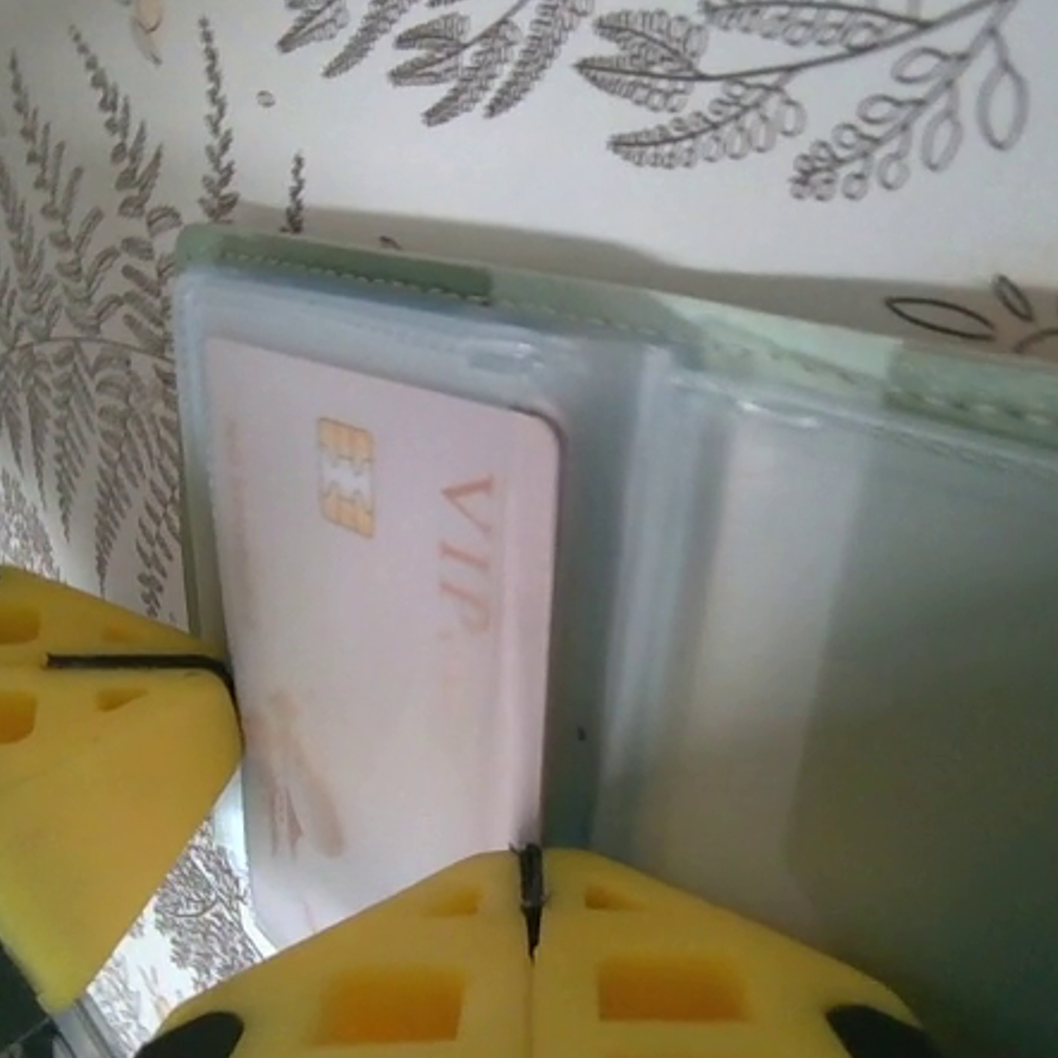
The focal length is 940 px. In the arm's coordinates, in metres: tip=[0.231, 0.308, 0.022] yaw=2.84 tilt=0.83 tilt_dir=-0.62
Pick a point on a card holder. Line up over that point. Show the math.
Card holder: at (911, 626)
Where the gripper would land: (589, 864)
Error right in the image ≈ 0.033 m
Error up in the image ≈ 0.033 m
Image right, in the arm's axes = (cos(yaw), sin(yaw)) = (cos(2.84), sin(2.84)) = (-0.955, 0.297)
Image up, in the arm's axes = (-sin(yaw), cos(yaw)) = (-0.297, -0.955)
Move = error right × image right + error up × image up = 0.033 × (-0.955, 0.297) + 0.033 × (-0.297, -0.955) = (-0.041, -0.022) m
Target = tip + move = (0.231, 0.308) + (-0.041, -0.022) = (0.190, 0.286) m
Length of the move = √((-0.041)² + (-0.022)²) = 0.047 m
Lined up already (within 0.02 m)? 0.047 ≥ 0.02, so no
